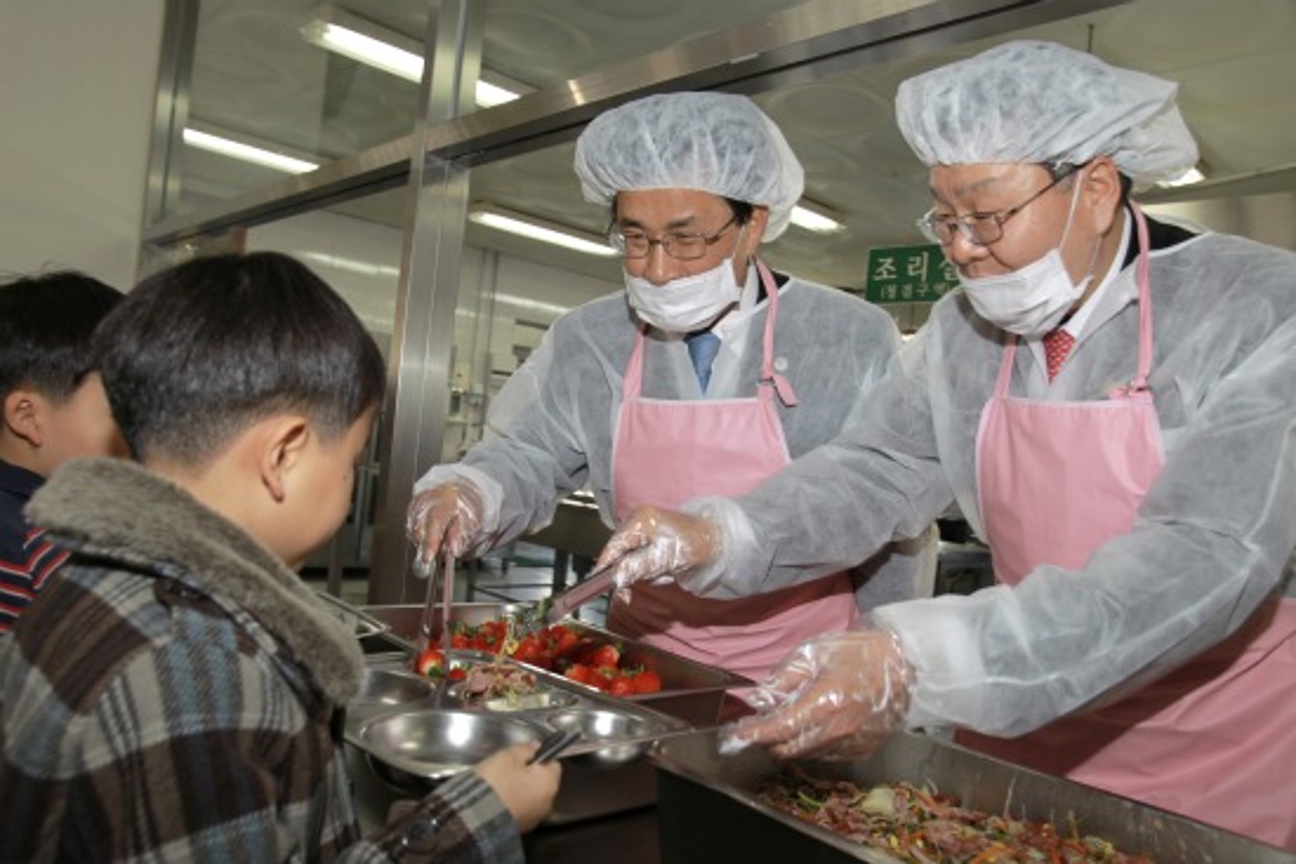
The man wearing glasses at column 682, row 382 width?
around 0.48 m

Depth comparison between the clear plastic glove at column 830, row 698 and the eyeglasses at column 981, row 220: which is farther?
the eyeglasses

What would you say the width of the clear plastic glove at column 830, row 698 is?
around 0.11 m

